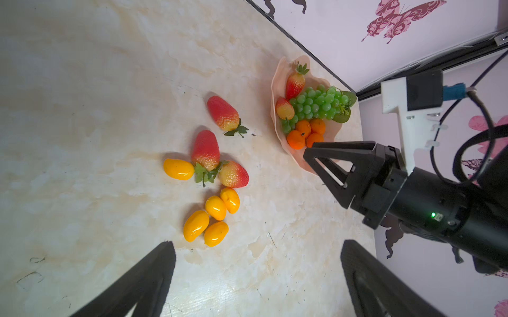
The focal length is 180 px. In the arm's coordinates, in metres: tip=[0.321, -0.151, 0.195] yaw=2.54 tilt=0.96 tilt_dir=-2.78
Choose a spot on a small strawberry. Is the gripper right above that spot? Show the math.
Small strawberry: at (233, 176)
Spot straight below the gripper: (167, 224)
Error right in the picture ≈ 0.079 m
Error up in the picture ≈ 0.062 m
Picture right, in the arm's axes = (cos(yaw), sin(yaw)) = (cos(2.54), sin(2.54)) = (-0.824, 0.566)
Picture up, in the arm's axes = (-sin(yaw), cos(yaw)) = (-0.566, -0.824)
Move = error right × picture right + error up × picture up = 0.079 × (-0.824, 0.566) + 0.062 × (-0.566, -0.824) = (-0.100, -0.006) m
New position = tip + move = (0.321, -0.151) + (-0.100, -0.006) = (0.221, -0.157) m
Distance to move = √((-0.100)² + (-0.006)²) = 0.100 m
Lined up (within 0.02 m)? 0.100 ≥ 0.02, so no
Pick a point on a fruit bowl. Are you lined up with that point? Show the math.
Fruit bowl: at (295, 154)
Spot straight below the gripper: (167, 224)
Error right in the picture ≈ 0.238 m
Error up in the picture ≈ 0.122 m
Picture right, in the arm's axes = (cos(yaw), sin(yaw)) = (cos(2.54), sin(2.54)) = (-0.824, 0.566)
Picture up, in the arm's axes = (-sin(yaw), cos(yaw)) = (-0.566, -0.824)
Move = error right × picture right + error up × picture up = 0.238 × (-0.824, 0.566) + 0.122 × (-0.566, -0.824) = (-0.265, 0.034) m
New position = tip + move = (0.321, -0.151) + (-0.265, 0.034) = (0.056, -0.117) m
Distance to move = √((-0.265)² + 0.034²) = 0.267 m
Lined up (within 0.02 m)? 0.267 ≥ 0.02, so no
